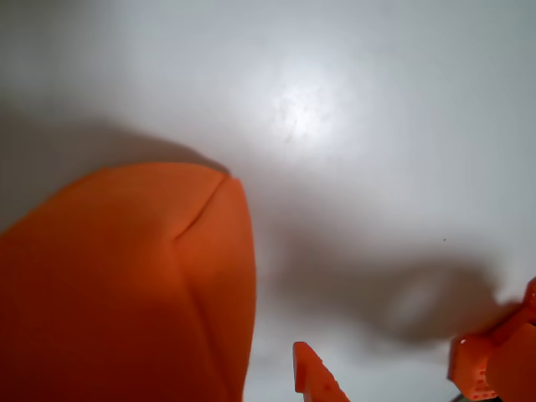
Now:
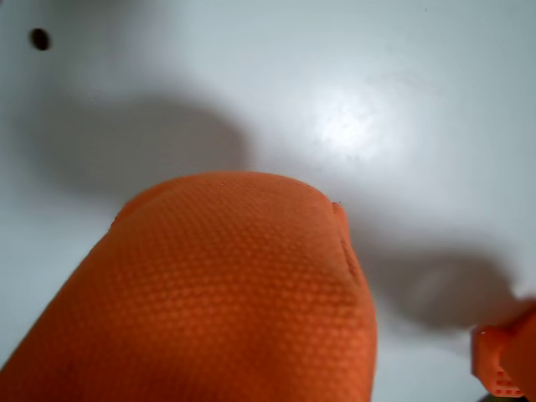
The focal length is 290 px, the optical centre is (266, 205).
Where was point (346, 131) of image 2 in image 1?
[326, 125]
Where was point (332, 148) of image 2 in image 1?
[309, 148]
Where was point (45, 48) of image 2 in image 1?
out of view
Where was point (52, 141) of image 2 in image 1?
out of view
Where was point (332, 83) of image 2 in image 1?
[308, 58]
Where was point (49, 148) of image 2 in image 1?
out of view
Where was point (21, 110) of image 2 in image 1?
out of view
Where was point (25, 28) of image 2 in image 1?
out of view
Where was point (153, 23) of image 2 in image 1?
out of view
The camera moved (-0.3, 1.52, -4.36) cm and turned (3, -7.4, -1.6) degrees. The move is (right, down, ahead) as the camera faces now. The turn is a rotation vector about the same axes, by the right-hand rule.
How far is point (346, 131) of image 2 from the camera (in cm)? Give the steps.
Match in image 1: (326, 125)
Lens distortion: small
Corrected for the turn = (326, 125) rotated by (-3, 7.4, 1.6) degrees = (367, 141)
Disparity in x = 367 − 346 = 21 px
Pixels from centre = 367 − 266 = 101 px
Depth = (focal length × move right − pixels from centre × move ahead) ÷ disparity = (290 × (-0.3) − 101 × (-4.36)) ÷ 21 = (-87 − (-440.36)) ÷ 21 = 353.36 ÷ 21 = 16.8 cm
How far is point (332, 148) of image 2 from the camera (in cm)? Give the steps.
Match in image 1: (309, 148)
Lens distortion: small
Corrected for the turn = (309, 148) rotated by (-3, 7.4, 1.6) degrees = (349, 164)
Disparity in x = 349 − 332 = 17 px
Pixels from centre = 349 − 266 = 83 px
Depth = (focal length × move right − pixels from centre × move ahead) ÷ disparity = (290 × (-0.3) − 83 × (-4.36)) ÷ 17 = (-87 − (-361.88)) ÷ 17 = 274.88 ÷ 17 = 16.2 cm
